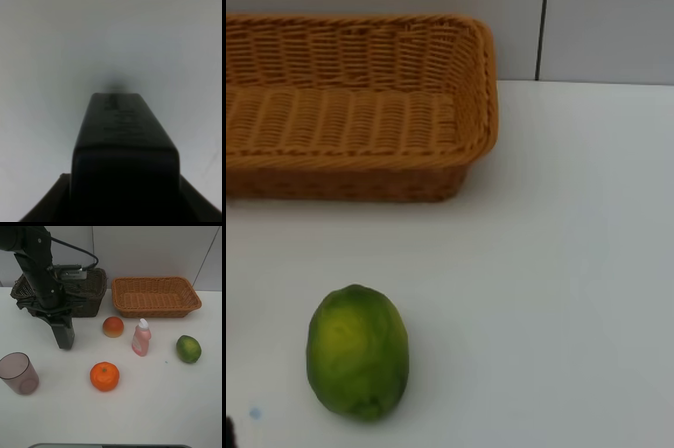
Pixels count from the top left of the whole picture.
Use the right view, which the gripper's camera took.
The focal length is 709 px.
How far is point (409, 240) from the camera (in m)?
0.527
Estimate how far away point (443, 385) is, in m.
0.440
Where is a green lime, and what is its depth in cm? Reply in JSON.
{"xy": [359, 352], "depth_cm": 38.4}
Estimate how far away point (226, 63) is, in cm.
63.6
